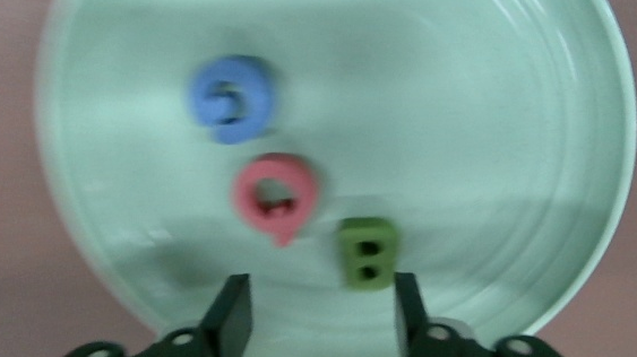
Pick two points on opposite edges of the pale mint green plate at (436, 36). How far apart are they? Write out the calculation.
Actual size ≈ 22.2 cm
Edge pixels: (40, 128), (635, 128)
Size in pixels = 635 - 40 = 595 px
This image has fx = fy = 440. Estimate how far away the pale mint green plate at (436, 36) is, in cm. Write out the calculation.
Distance from the camera = focal length × actual size / size in pixels = 440 × 22.2 / 595 = 16.4 cm
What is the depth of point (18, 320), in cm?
21.6
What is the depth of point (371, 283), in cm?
17.8
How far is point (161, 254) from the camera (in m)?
0.18
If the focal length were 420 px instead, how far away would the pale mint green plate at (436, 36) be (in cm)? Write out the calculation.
Distance from the camera = focal length × actual size / size in pixels = 420 × 22.2 / 595 = 15.7 cm
